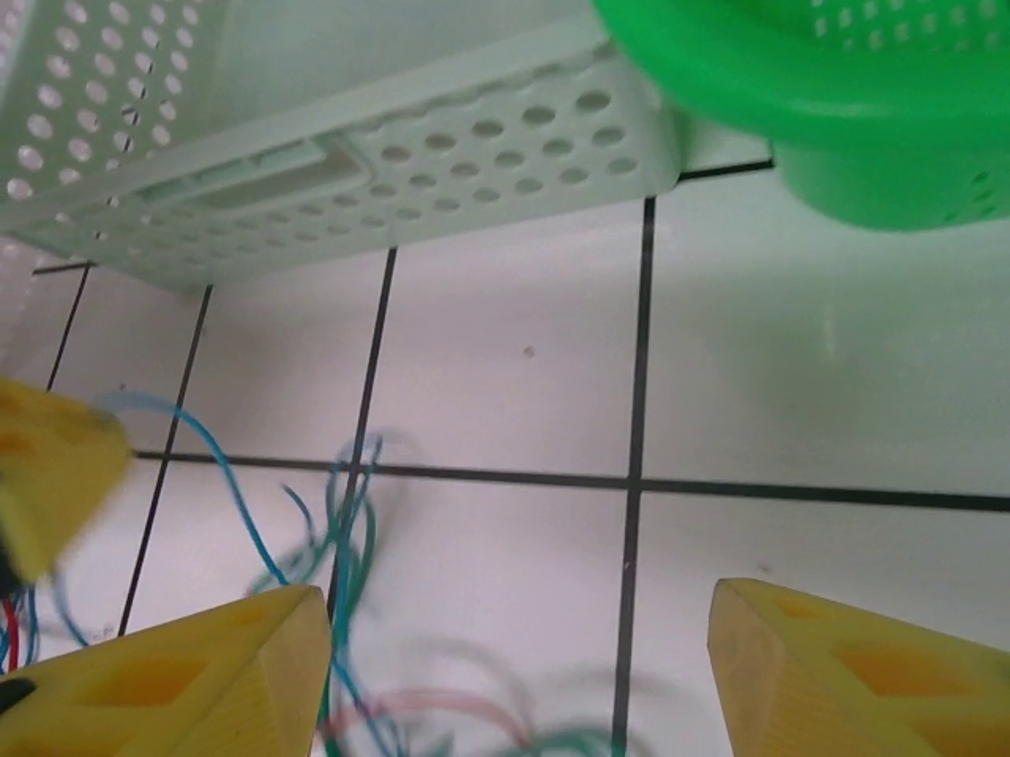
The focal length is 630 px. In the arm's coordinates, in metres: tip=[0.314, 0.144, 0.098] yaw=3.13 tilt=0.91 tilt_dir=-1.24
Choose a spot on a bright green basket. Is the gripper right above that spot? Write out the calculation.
Bright green basket: pixel (878, 98)
Where the gripper would land: (647, 620)
Error right in the picture ≈ 0.060 m
Error up in the picture ≈ 0.064 m
Picture right, in the arm's axes = (cos(yaw), sin(yaw)) = (cos(3.13), sin(3.13)) = (-1.000, 0.012)
Picture up, in the arm's axes = (-sin(yaw), cos(yaw)) = (-0.012, -1.000)
Move = error right × picture right + error up × picture up = 0.060 × (-1.000, 0.012) + 0.064 × (-0.012, -1.000) = (-0.061, -0.063) m
Target = tip + move = (0.314, 0.144) + (-0.061, -0.063) = (0.253, 0.081) m
Distance to move = √((-0.061)² + (-0.063)²) = 0.088 m
Lined up (within 0.02 m)? 0.088 ≥ 0.02, so no
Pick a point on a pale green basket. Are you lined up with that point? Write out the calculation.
Pale green basket: pixel (174, 180)
Where the gripper would land: (647, 620)
Error right in the picture ≈ -0.105 m
Error up in the picture ≈ 0.120 m
Picture right, in the arm's axes = (cos(yaw), sin(yaw)) = (cos(3.13), sin(3.13)) = (-1.000, 0.012)
Picture up, in the arm's axes = (-sin(yaw), cos(yaw)) = (-0.012, -1.000)
Move = error right × picture right + error up × picture up = -0.105 × (-1.000, 0.012) + 0.120 × (-0.012, -1.000) = (0.104, -0.121) m
Target = tip + move = (0.314, 0.144) + (0.104, -0.121) = (0.418, 0.023) m
Distance to move = √(0.104² + (-0.121)²) = 0.160 m
Lined up (within 0.02 m)? 0.160 ≥ 0.02, so no
